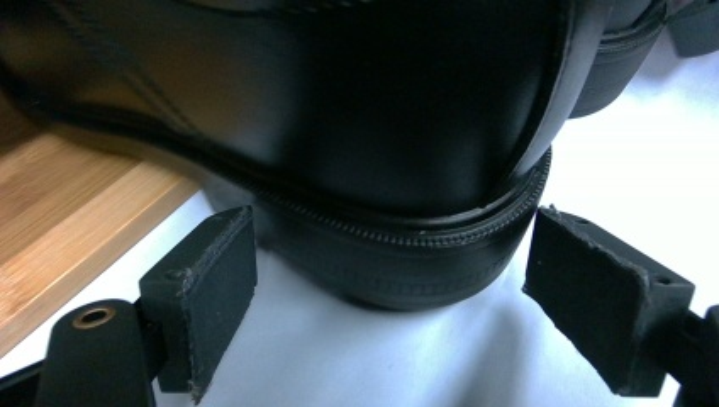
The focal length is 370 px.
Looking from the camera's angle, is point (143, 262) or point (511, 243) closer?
point (511, 243)

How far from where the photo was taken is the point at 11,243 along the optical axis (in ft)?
0.409

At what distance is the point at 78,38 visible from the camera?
101 mm

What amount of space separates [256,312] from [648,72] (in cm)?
19.7

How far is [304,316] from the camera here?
0.115 meters

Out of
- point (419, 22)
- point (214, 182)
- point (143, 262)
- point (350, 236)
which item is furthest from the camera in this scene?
point (143, 262)

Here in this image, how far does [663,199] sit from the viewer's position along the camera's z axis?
0.434ft

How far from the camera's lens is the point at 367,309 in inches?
4.55

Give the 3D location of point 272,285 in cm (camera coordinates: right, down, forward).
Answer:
(-2.8, 2.7, 12.0)

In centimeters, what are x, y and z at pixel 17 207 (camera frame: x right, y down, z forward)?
(-12.4, 0.1, 13.3)

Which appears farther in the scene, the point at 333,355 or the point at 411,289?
the point at 333,355

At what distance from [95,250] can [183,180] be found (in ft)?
0.116

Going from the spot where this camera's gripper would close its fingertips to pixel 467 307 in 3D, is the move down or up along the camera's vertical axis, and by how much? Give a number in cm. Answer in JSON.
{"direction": "down", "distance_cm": 2.5}

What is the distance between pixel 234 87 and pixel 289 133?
0.053ft

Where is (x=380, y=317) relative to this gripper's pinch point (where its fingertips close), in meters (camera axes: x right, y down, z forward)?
(-0.003, 0.028, 0.001)

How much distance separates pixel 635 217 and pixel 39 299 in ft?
0.646

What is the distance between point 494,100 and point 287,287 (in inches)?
3.34

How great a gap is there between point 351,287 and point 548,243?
0.154 ft

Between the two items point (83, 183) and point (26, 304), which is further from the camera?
point (83, 183)

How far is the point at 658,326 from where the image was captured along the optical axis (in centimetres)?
6.3

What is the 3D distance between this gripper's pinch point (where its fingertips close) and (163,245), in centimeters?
8.0

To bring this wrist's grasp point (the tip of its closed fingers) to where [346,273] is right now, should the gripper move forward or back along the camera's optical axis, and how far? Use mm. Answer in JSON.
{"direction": "back", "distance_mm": 25}

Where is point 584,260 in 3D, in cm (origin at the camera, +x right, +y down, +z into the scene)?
(4.5, 1.1, 7.3)

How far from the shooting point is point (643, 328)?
0.063 m

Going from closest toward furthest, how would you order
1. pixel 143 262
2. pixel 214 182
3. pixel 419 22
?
1. pixel 419 22
2. pixel 214 182
3. pixel 143 262

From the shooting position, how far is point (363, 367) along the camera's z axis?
107 mm

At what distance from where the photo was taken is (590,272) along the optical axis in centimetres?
7.2
